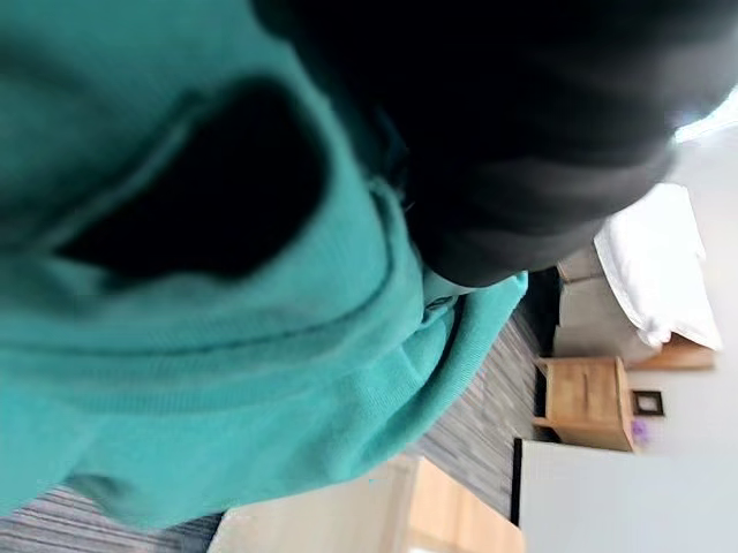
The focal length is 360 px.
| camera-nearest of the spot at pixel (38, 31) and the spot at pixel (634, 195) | the spot at pixel (38, 31) |
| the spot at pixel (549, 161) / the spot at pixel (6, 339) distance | 11.1 cm |
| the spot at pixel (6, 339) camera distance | 6.7 cm |
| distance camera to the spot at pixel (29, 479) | 7.8 cm |
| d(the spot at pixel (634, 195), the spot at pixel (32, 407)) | 13.7 cm |
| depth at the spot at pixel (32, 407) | 7.3 cm |
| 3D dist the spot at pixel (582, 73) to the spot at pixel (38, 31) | 9.2 cm |
